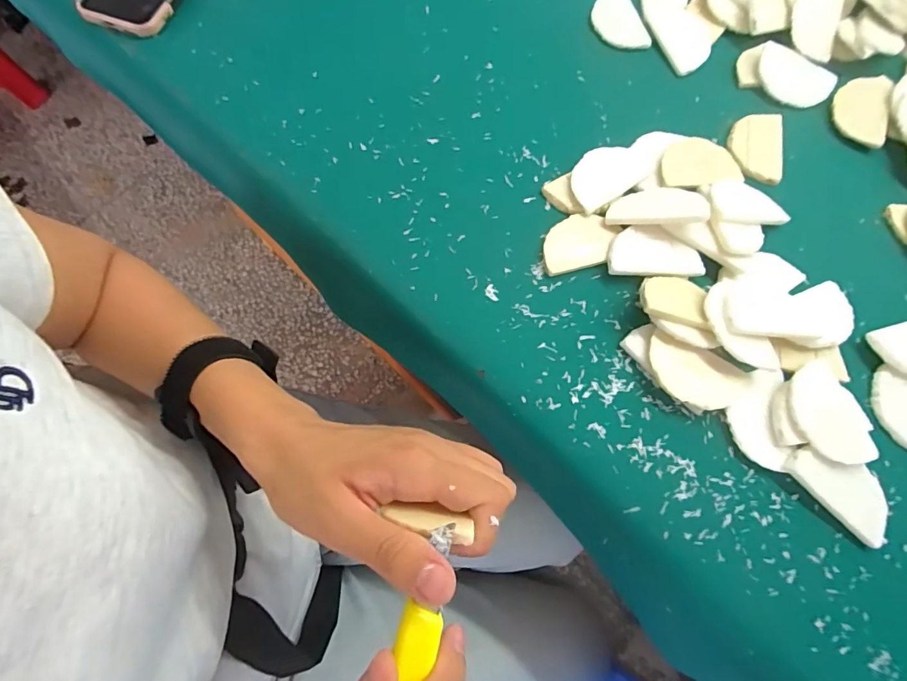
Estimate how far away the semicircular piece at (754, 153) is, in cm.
39.0
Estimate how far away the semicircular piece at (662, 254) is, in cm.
34.9
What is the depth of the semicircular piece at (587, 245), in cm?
35.7
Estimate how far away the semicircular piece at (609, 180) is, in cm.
37.7
